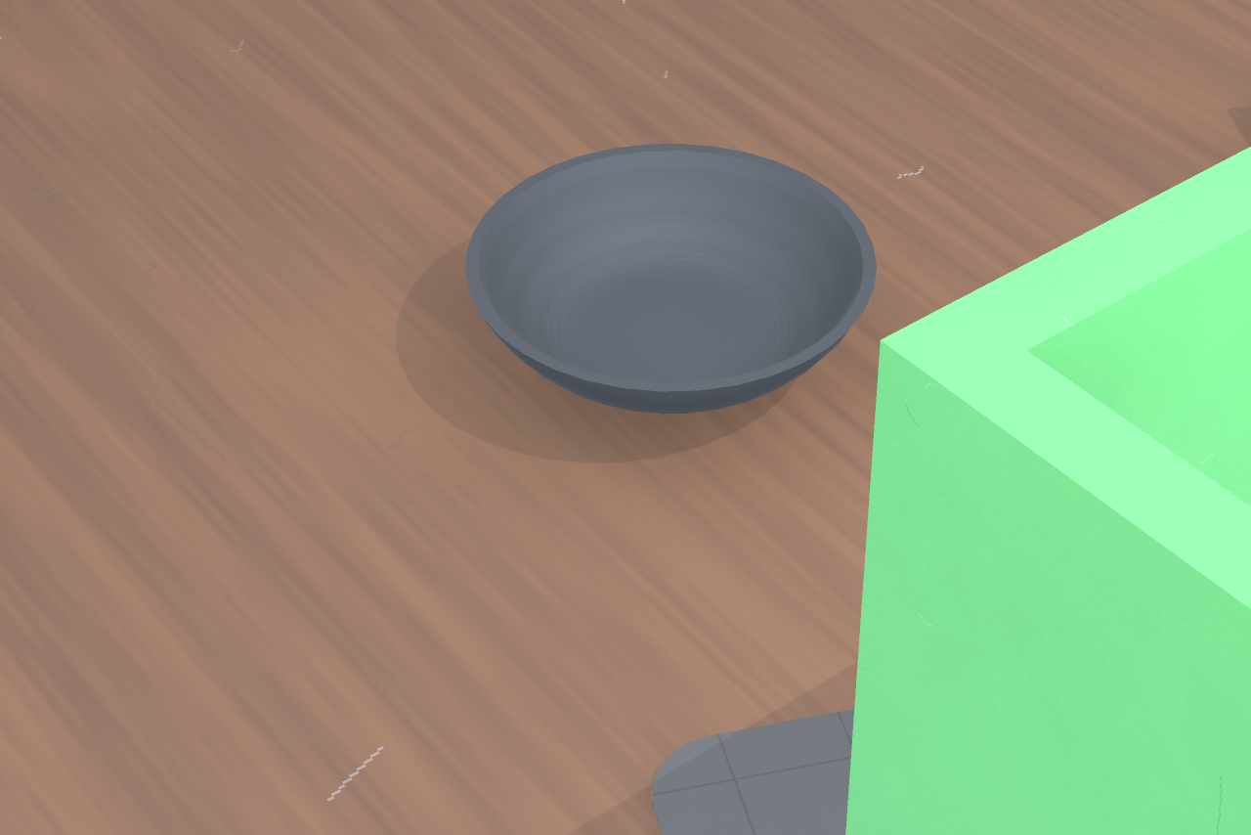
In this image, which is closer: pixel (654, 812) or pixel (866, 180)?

pixel (654, 812)

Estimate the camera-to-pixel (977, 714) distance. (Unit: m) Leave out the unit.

0.375

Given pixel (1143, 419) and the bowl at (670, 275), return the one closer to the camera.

pixel (1143, 419)

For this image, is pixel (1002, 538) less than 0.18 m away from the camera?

nope

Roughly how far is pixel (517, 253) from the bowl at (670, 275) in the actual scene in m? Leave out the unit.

0.039

